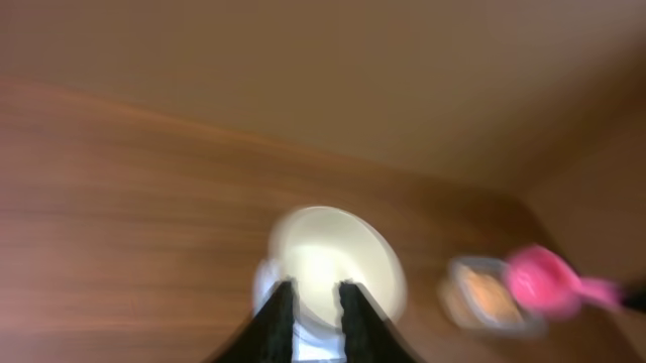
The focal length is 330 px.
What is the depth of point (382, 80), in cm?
60.3
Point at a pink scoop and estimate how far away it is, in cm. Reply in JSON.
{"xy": [548, 288], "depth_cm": 40.3}
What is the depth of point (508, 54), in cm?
60.2
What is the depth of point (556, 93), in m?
0.689
